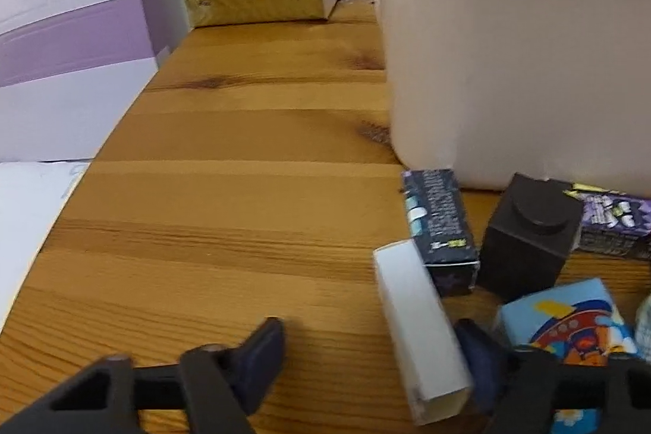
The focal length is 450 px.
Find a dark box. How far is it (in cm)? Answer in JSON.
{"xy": [440, 232], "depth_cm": 17.4}
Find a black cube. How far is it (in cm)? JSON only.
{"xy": [530, 239], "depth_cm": 15.1}
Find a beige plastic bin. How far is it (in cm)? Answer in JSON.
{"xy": [553, 41], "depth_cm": 13.8}
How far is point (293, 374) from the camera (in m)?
0.162
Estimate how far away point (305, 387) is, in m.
0.159
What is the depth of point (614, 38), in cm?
13.1
